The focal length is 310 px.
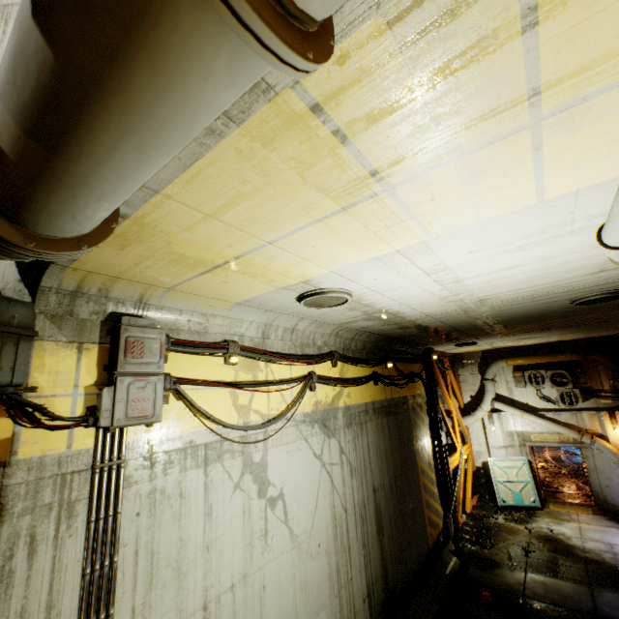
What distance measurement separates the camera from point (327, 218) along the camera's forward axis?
2537 mm

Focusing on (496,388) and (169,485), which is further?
(496,388)

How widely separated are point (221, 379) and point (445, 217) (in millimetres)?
3742

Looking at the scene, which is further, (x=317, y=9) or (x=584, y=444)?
(x=584, y=444)

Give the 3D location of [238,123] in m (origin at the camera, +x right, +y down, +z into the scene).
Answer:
(-0.37, -0.96, 1.59)

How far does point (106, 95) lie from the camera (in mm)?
816

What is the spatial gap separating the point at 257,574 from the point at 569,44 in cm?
623

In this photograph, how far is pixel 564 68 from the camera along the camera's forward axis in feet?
4.67

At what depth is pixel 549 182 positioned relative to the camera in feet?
7.45

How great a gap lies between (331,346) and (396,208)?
515cm

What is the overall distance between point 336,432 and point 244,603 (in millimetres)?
3214

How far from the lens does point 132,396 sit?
3506mm

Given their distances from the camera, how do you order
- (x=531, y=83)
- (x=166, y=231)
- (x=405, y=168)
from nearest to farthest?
1. (x=531, y=83)
2. (x=405, y=168)
3. (x=166, y=231)

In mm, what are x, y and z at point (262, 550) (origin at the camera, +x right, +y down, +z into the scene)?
(-708, 3643, 4672)

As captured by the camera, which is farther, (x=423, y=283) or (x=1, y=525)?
(x=423, y=283)

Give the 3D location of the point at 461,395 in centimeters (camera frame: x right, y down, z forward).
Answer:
(814, 458, 1655)

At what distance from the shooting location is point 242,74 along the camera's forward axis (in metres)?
0.81

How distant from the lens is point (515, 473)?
46.4 feet

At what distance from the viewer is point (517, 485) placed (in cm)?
1403

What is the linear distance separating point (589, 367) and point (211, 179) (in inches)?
708

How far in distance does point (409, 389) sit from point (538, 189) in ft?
30.5

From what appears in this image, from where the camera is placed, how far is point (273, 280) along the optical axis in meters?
3.89

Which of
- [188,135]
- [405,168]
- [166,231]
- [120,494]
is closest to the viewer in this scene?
[188,135]
